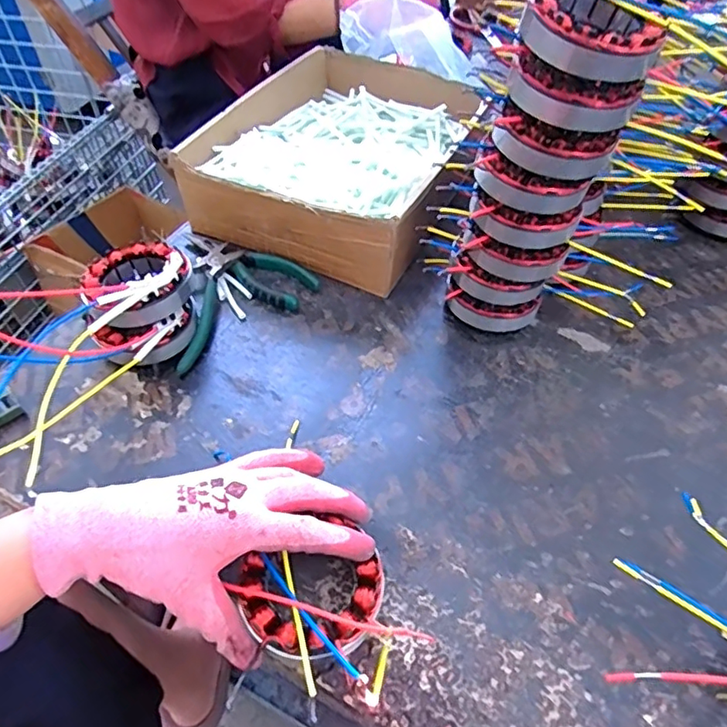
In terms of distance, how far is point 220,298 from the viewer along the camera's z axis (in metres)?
0.528

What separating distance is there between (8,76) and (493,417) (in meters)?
1.356

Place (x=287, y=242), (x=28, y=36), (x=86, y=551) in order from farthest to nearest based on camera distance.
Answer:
(x=28, y=36)
(x=287, y=242)
(x=86, y=551)

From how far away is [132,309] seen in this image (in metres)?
0.423

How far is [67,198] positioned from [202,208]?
29.09 inches

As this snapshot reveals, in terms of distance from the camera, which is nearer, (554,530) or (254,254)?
(554,530)

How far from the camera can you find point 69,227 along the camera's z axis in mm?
1045

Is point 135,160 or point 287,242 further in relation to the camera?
point 135,160

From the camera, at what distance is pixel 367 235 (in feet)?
1.607

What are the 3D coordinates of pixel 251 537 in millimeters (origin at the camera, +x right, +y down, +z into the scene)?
(-62, 96, 307)

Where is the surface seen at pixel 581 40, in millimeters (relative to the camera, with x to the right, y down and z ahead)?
(128, -190, 326)

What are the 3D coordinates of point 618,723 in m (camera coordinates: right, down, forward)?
(0.144, 0.204, 0.313)

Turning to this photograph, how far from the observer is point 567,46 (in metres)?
0.342

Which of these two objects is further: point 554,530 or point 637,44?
point 554,530

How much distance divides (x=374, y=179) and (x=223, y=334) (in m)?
0.219

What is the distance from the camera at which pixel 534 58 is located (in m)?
0.353

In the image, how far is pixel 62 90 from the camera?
1.275 meters

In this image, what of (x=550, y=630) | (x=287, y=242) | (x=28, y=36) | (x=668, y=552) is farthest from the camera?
(x=28, y=36)

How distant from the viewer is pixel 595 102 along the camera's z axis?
353 millimetres

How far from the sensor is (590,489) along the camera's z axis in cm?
41.1

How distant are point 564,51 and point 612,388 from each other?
0.267m

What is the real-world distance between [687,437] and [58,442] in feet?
1.617

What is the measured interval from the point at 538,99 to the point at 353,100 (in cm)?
38.0
